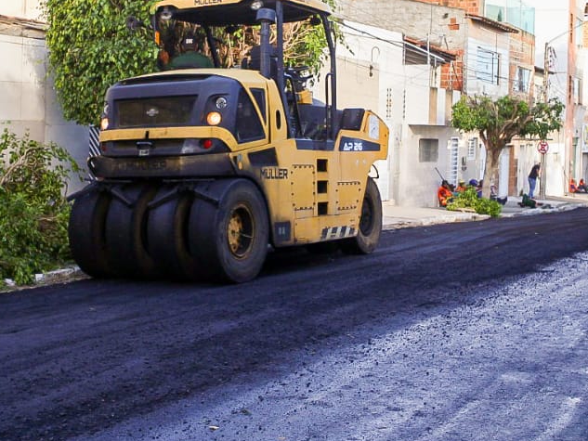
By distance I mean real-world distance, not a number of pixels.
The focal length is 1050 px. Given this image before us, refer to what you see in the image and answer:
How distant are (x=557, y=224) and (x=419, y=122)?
11131 millimetres

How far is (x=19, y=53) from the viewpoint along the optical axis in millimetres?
16891

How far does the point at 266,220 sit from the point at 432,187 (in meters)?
24.5

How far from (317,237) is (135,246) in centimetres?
278

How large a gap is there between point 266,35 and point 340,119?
2.17 m

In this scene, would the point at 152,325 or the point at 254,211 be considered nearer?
the point at 152,325

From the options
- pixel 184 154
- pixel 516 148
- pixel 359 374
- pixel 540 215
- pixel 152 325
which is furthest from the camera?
pixel 516 148

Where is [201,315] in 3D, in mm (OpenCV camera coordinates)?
(-847, 856, 9676)

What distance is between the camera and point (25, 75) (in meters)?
17.0

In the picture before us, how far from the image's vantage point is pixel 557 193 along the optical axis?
5244cm

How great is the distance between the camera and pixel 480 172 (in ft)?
137

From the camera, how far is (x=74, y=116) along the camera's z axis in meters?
16.9

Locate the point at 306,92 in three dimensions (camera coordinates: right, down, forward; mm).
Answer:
(159, -1693, 13757)

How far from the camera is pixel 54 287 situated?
38.4 ft

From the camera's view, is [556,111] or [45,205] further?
[556,111]

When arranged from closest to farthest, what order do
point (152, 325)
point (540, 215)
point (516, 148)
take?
point (152, 325) → point (540, 215) → point (516, 148)

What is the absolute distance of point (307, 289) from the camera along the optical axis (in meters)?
11.5

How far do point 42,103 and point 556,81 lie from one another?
40585 mm

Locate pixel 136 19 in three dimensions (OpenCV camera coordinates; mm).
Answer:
(-2196, -2804, 14450)

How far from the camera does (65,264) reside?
13104mm

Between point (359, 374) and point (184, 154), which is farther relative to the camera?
point (184, 154)

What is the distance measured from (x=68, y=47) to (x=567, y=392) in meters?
11.8

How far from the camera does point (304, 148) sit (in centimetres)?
1327
